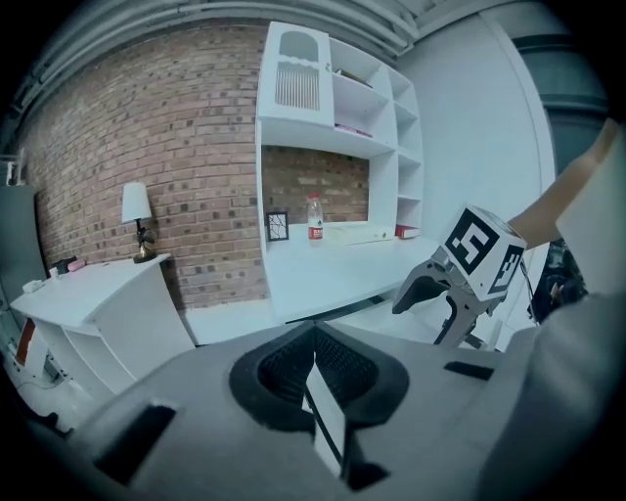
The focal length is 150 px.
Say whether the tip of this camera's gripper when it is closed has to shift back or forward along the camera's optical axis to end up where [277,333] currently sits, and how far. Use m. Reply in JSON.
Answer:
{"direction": "back", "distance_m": 0.022}

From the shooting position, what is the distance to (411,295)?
0.213m

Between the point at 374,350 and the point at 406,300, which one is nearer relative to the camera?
the point at 374,350

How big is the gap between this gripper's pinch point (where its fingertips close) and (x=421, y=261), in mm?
504

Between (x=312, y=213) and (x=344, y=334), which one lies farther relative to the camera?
(x=312, y=213)

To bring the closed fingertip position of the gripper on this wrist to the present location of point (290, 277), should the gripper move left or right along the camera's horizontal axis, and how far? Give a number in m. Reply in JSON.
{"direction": "left", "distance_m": 0.066}

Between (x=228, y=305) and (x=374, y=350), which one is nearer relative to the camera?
(x=374, y=350)

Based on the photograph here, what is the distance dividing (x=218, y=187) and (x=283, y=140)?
1.350 ft

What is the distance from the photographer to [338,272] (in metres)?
0.389

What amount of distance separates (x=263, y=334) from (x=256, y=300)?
3.087 ft

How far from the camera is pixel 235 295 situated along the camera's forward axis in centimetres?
85.2

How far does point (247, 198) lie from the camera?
0.744 m

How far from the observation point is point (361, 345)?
0.227ft

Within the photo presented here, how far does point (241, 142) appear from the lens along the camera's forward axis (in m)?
0.646

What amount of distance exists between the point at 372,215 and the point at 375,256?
20.74 inches

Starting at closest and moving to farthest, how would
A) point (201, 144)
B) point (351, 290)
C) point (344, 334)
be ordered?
point (344, 334) < point (351, 290) < point (201, 144)

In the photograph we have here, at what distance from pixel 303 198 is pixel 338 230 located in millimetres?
317

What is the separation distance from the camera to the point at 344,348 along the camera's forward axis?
2.80 inches

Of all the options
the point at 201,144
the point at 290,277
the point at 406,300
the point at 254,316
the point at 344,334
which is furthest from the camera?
the point at 254,316

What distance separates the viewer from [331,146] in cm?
69.9

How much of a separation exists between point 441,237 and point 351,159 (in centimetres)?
79.1

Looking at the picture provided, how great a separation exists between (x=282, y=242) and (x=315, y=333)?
2.181 ft

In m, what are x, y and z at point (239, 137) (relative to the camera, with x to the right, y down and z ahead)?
(-0.397, -0.605, 0.634)

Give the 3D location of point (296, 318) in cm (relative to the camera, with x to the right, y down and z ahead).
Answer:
(-2.7, 11.8, 23.7)

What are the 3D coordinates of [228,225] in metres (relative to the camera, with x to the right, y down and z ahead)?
(-0.463, -0.132, 0.740)

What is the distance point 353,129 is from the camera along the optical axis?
1.845 ft

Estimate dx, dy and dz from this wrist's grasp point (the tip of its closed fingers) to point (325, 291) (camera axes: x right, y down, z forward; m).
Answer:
(0.018, 0.034, 0.192)
